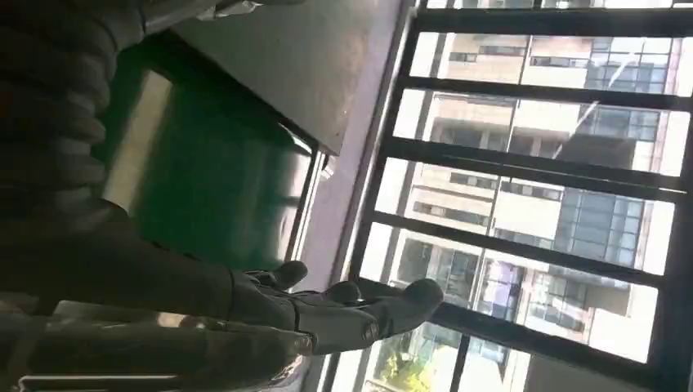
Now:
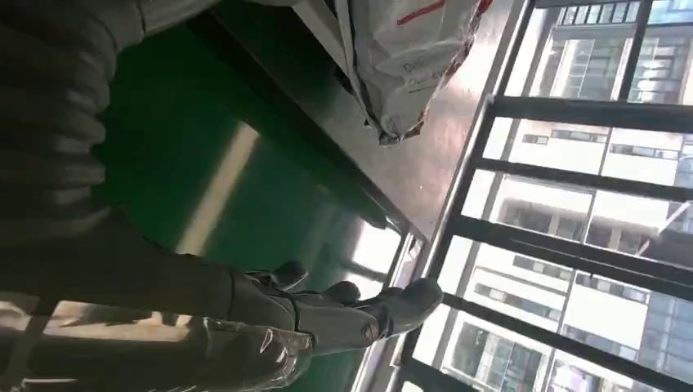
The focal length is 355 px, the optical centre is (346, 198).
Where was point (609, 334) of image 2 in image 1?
[531, 231]
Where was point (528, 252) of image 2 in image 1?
[459, 166]
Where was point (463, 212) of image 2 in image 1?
[395, 134]
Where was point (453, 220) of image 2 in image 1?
[385, 142]
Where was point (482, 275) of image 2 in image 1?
[419, 193]
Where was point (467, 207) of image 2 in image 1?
[399, 128]
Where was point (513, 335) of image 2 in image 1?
[451, 243]
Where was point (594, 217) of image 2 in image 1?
[515, 128]
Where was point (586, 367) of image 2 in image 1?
[511, 261]
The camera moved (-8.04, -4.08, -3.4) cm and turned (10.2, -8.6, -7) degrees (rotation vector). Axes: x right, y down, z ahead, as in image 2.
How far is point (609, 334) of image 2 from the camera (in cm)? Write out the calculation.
Same point in image 1: (531, 231)
Lens distortion: small
Corrected for the turn = (531, 231) rotated by (-10.2, 8.6, 7) degrees = (604, 333)
Shift in x = 604 - 609 = -5 px, too small to triangulate
Depth by eye ≈ 252.1 cm
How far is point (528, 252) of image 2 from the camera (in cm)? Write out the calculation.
Same point in image 1: (459, 166)
Lens distortion: small
Corrected for the turn = (459, 166) rotated by (-10.2, 8.6, 7) degrees = (521, 248)
Shift in x = 521 - 528 = -7 px, too small to triangulate
Depth by eye ≈ 295.7 cm
